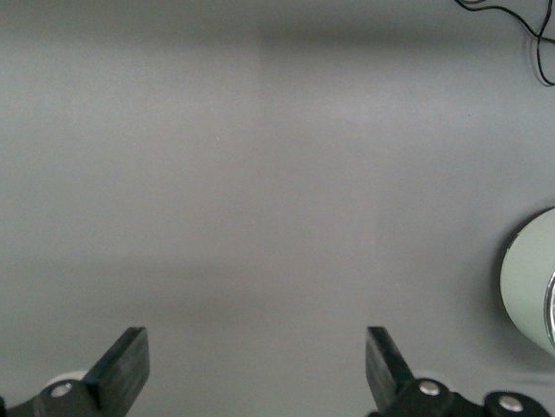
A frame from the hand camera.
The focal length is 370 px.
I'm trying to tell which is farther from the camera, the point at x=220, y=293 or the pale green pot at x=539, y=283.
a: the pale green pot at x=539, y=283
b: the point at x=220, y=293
b
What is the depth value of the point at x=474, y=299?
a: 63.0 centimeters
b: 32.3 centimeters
a
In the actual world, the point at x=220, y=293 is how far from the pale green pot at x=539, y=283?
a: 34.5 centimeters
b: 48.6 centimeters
b
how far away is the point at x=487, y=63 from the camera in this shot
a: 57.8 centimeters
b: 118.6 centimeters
a
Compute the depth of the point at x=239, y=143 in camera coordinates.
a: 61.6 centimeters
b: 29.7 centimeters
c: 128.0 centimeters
a
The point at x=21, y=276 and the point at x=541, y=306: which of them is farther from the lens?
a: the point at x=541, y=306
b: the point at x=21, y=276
b
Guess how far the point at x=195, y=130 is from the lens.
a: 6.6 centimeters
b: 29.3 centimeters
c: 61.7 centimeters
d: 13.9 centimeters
c
